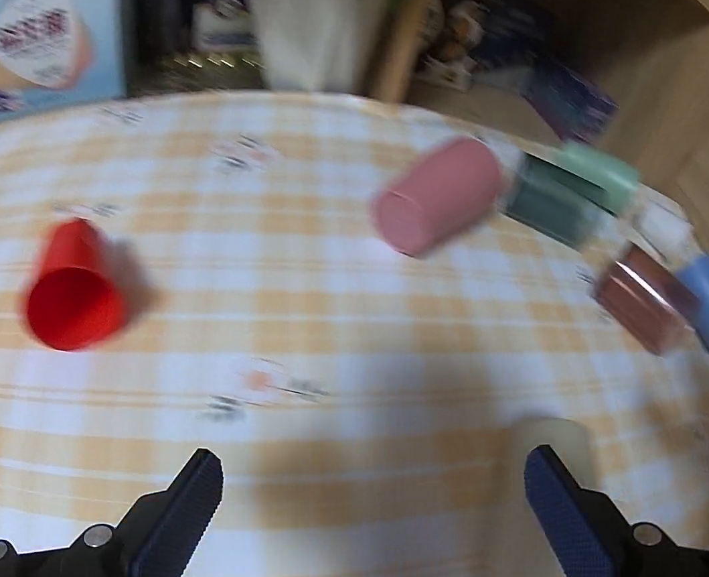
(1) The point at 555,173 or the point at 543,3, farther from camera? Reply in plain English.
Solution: That's the point at 543,3.
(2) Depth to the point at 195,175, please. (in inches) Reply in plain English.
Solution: The point at 195,175 sits about 13.4 inches away.
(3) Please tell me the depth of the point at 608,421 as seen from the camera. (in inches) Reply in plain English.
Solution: Around 10.3 inches.
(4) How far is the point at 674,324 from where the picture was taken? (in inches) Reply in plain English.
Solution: Roughly 11.0 inches.
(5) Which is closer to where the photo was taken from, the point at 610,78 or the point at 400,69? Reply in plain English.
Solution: The point at 400,69, by the look of it.
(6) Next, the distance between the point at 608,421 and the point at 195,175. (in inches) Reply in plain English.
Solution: That's roughly 15.8 inches.
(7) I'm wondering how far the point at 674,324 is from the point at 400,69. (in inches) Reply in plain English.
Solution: Around 15.4 inches, point to point.
